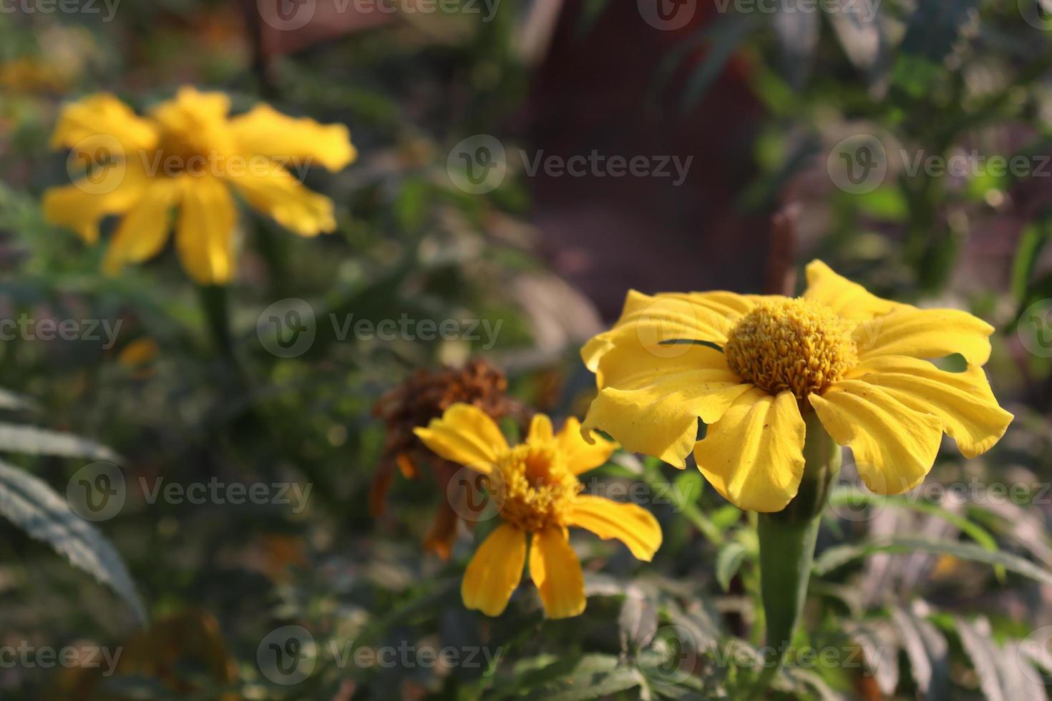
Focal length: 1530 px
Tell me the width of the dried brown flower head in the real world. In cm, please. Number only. 2.2
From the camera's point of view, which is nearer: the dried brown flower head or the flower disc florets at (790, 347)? flower disc florets
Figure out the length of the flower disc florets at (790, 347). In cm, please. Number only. 1.6
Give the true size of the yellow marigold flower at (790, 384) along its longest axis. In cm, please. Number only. 4.7
